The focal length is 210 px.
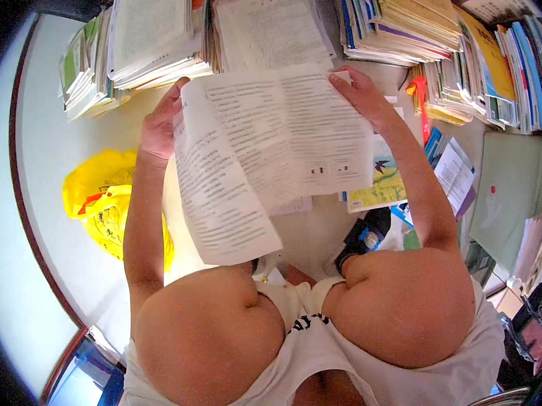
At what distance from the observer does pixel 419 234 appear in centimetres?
33.5

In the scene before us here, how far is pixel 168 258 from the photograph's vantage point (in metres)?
0.638

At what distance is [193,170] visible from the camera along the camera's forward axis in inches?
10.27

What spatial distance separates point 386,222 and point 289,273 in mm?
353

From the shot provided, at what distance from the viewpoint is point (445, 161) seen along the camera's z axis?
47.3cm

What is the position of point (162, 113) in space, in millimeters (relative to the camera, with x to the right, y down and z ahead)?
(-153, -123, 242)

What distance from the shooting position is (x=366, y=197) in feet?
1.625

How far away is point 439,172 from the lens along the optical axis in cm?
48.5

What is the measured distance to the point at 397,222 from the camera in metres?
0.572

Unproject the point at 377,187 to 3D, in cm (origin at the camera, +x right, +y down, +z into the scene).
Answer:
(27.4, -3.9, 48.5)

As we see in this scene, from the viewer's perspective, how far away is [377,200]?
0.497 m

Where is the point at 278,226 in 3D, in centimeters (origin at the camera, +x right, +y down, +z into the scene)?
(2.2, 6.8, 61.2)

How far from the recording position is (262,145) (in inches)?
11.33

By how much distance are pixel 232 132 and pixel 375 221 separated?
0.484 meters

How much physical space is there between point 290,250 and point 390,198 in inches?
13.24
